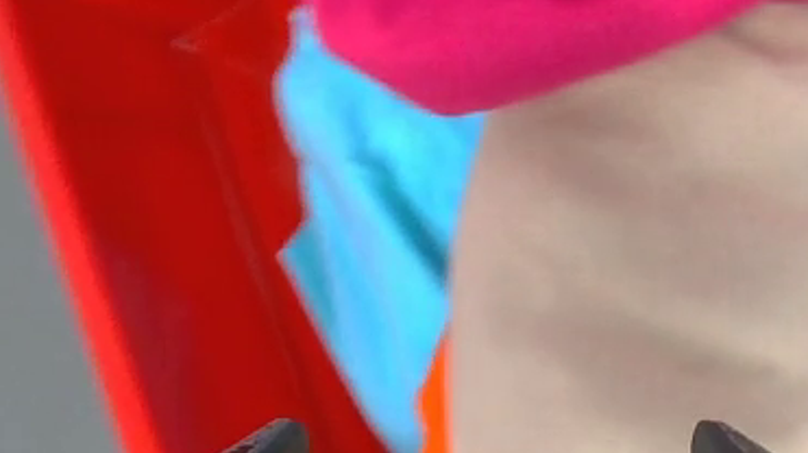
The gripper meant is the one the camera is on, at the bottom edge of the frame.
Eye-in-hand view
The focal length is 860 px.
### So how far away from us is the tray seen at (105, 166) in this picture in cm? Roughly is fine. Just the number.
27

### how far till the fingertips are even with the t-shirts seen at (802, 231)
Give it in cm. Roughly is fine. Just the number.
6

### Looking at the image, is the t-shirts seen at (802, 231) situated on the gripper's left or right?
right

